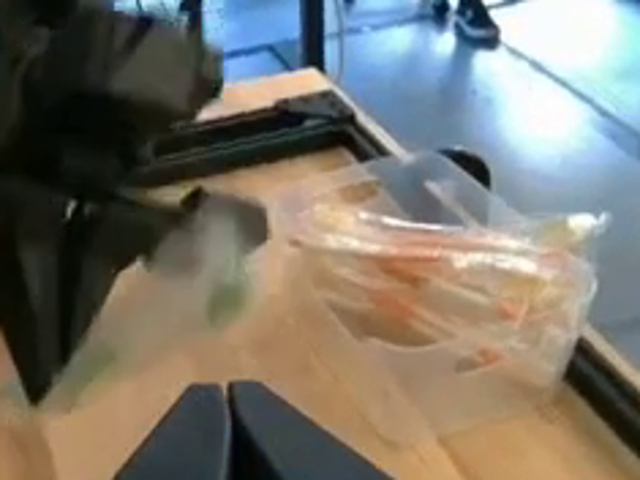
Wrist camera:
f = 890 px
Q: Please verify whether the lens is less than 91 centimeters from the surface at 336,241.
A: yes
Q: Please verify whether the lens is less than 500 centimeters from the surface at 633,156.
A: yes
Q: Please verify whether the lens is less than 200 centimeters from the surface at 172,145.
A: yes
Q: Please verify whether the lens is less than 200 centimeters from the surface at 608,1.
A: no
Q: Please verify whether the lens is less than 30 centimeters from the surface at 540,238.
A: no
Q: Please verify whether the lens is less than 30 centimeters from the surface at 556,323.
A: no
